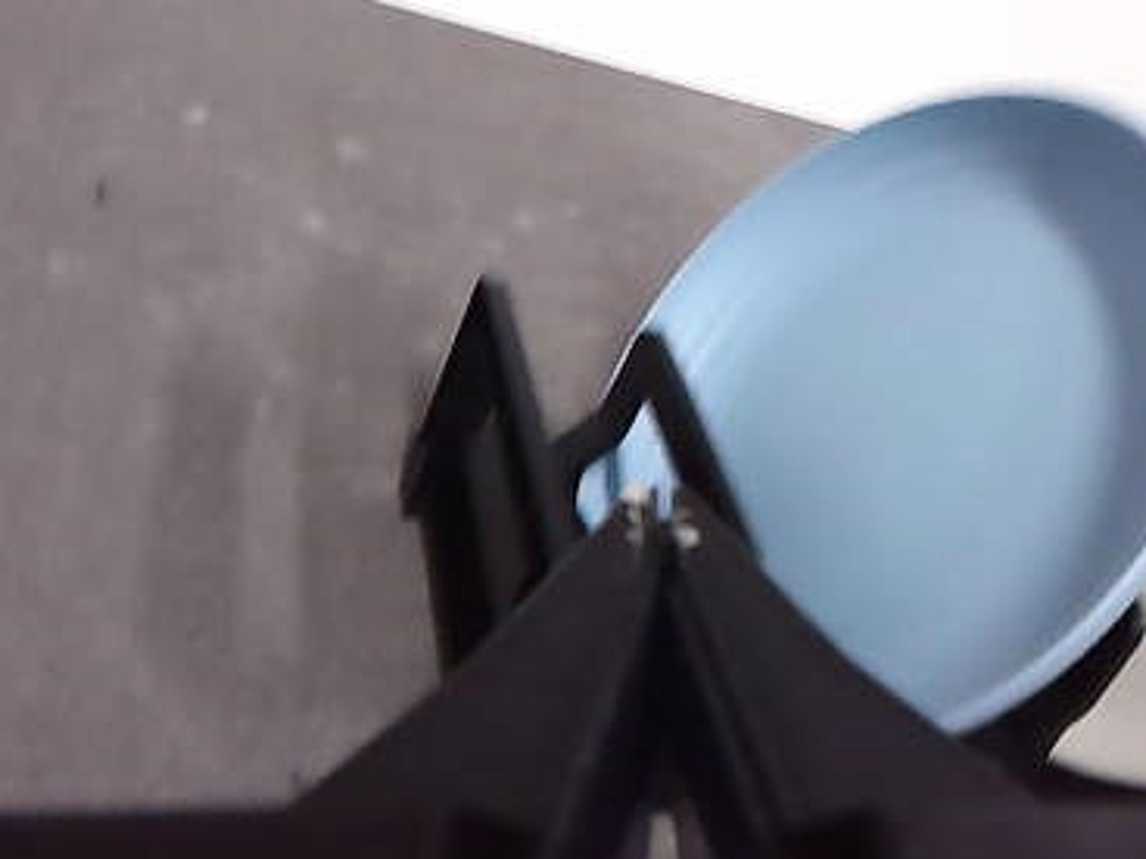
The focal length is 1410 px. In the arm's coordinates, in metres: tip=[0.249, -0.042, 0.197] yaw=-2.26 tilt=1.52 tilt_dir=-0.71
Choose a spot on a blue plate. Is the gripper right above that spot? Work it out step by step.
Blue plate: pixel (948, 390)
Where the gripper would land: below the image
Offset right in the image: about 0.118 m
Offset up in the image: about 0.240 m
Image right, in the arm's axes = (cos(yaw), sin(yaw)) = (cos(-2.26), sin(-2.26)) = (-0.636, -0.772)
Image up, in the arm's axes = (-sin(yaw), cos(yaw)) = (0.772, -0.636)
Move = offset right * image right + offset up * image up = 0.118 * (-0.636, -0.772) + 0.240 * (0.772, -0.636) = (0.110, -0.244) m
New position = tip + move = (0.249, -0.042) + (0.110, -0.244) = (0.359, -0.286) m
Length of the move = sqrt(0.110^2 + (-0.244)^2) = 0.268 m
Lined up (within 0.02 m)? 0.268 >= 0.02, so no
